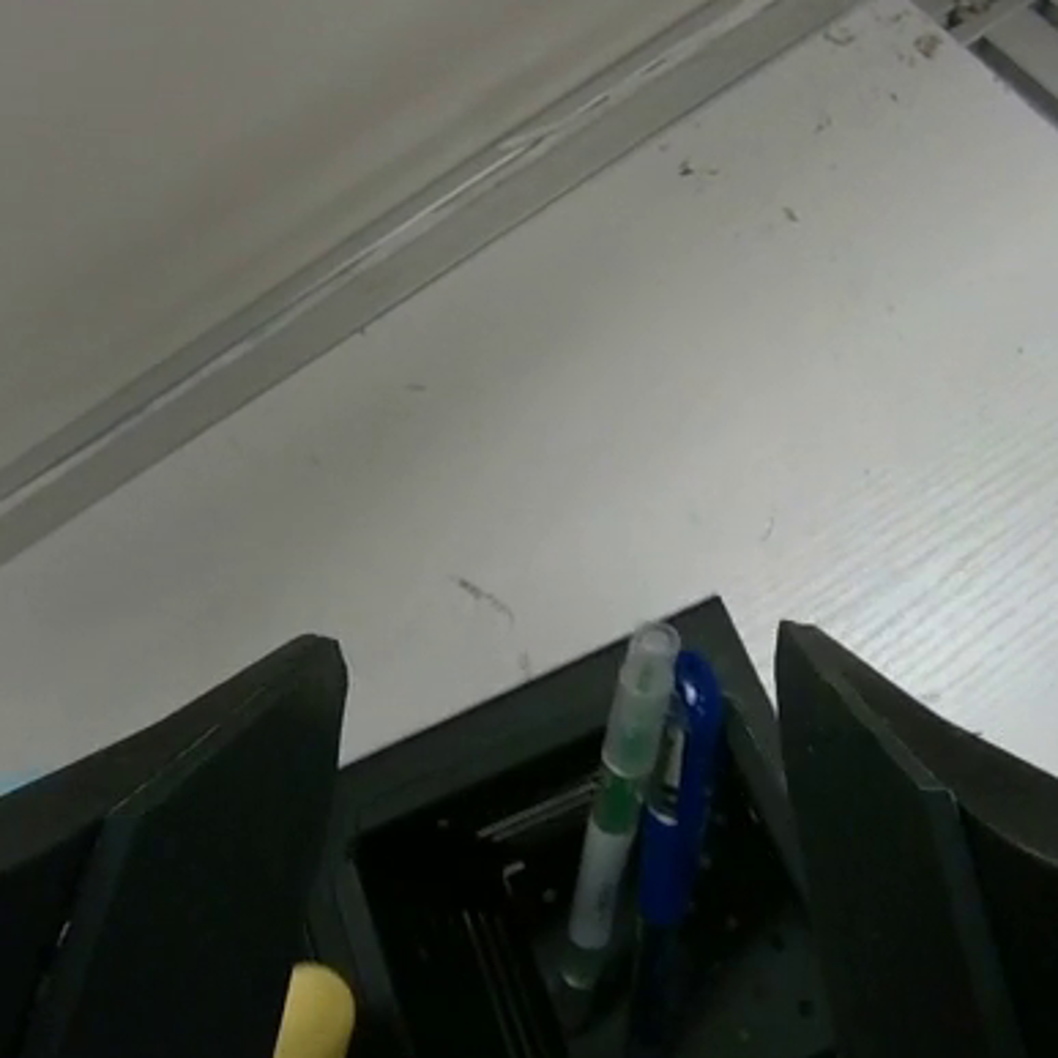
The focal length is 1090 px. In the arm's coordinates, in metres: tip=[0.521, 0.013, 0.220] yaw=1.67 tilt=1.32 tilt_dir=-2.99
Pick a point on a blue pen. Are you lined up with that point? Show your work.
Blue pen: at (679, 810)
Where the gripper would land if lowered straight down: (624, 733)
Error right in the image ≈ 0.006 m
Error up in the image ≈ -0.011 m
Image right, in the arm's axes = (cos(yaw), sin(yaw)) = (cos(1.67), sin(1.67)) = (-0.099, 0.995)
Image up, in the arm's axes = (-sin(yaw), cos(yaw)) = (-0.995, -0.099)
Move = error right * image right + error up * image up = 0.006 * (-0.099, 0.995) + (-0.011) * (-0.995, -0.099) = (0.010, 0.007) m
Goal = tip + move = (0.521, 0.013) + (0.010, 0.007) = (0.531, 0.020) m
Distance to move = sqrt(0.010^2 + 0.007^2) = 0.012 m
Lined up (within 0.02 m)? 0.012 < 0.02, so yes
